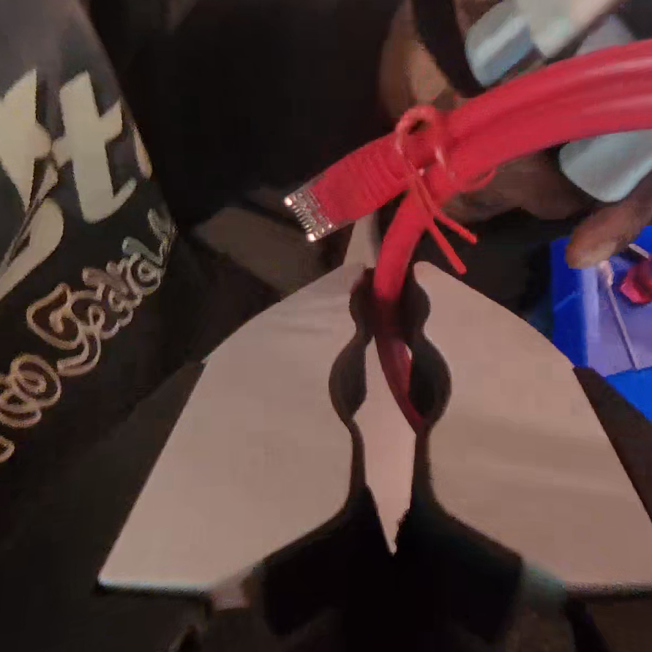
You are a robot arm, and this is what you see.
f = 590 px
Operator: Is the spot at (645, 138) located more distant from the camera compared to the spot at (478, 594)? Return a boolean.
Robot: True
Operator: Quick one: depth of the spot at (650, 609)? [centimetres] No need to be exact. Number only.
Robot: 6
Operator: If I drew a straight line from the spot at (650, 609) to the spot at (86, 396), how long would it be? [centimetres] No need to be exact. Number only.
Robot: 26
Operator: If I'm looking through this camera, how far away is the spot at (344, 426)? [centimetres] No need to be exact. Number only.
Robot: 8
Operator: In three-dimensional space, how far apart are the spot at (313, 546) and the spot at (645, 138)? [centimetres] No need to be exact. Number only.
Robot: 13
